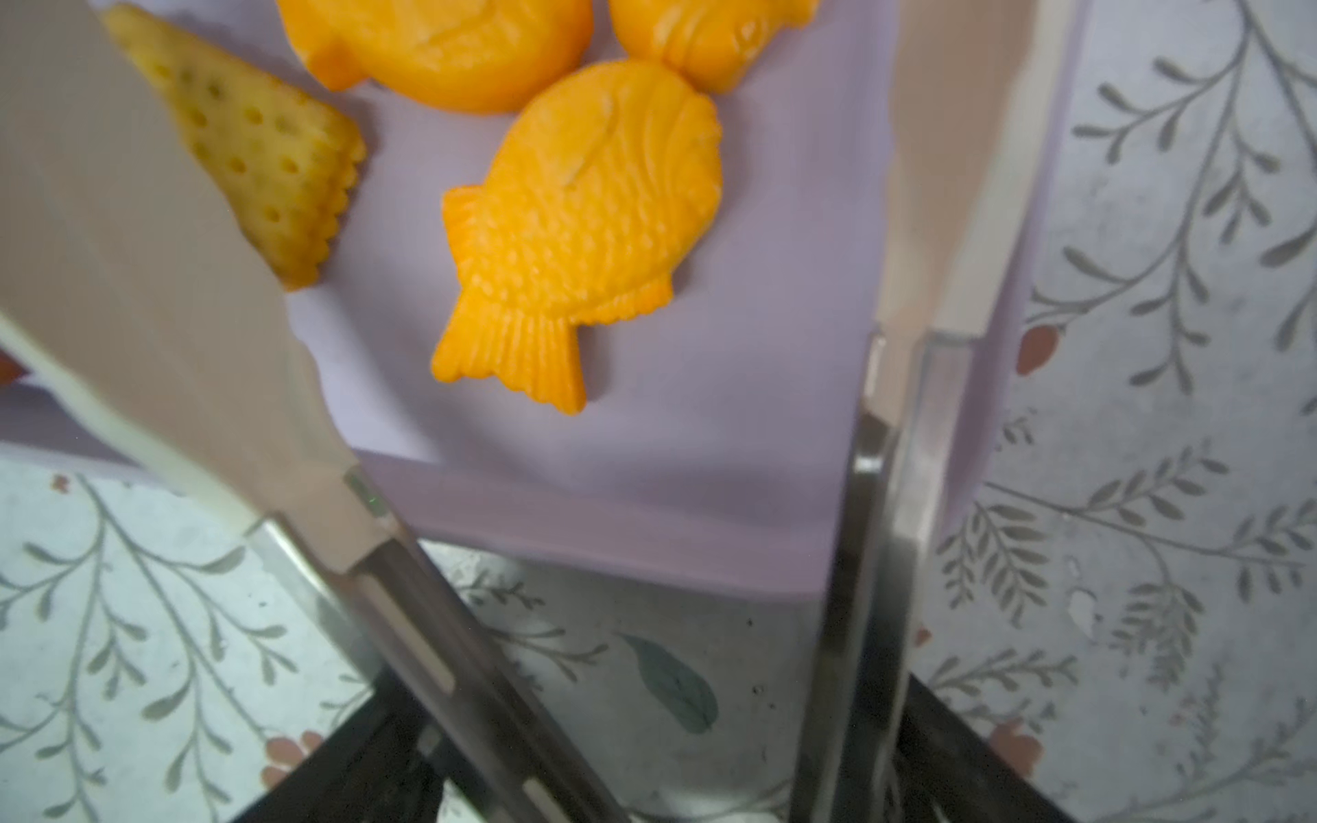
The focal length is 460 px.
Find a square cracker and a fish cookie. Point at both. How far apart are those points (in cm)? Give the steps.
Square cracker: at (271, 157), depth ≈ 8.2 cm
Fish cookie: at (584, 235), depth ≈ 7.7 cm
Offset in the image plane ≈ 5.9 cm
Depth offset = 8.2 - 7.7 = 0.5 cm
Distance = √(offset in the image plane² + depth offset²) = √(5.9² + 0.5²) = 5.9 cm
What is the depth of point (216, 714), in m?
0.10
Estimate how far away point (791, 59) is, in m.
0.09
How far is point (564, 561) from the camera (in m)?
0.09
